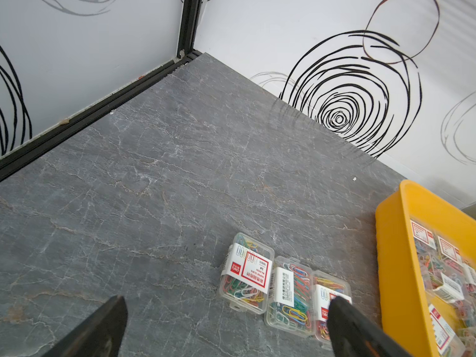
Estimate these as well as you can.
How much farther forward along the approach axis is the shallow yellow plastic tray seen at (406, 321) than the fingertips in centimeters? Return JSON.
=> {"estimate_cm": 8.2}
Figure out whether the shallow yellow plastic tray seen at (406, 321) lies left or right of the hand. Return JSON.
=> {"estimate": "right"}
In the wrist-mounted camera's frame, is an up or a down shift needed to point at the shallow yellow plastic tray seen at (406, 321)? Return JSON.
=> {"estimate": "down"}
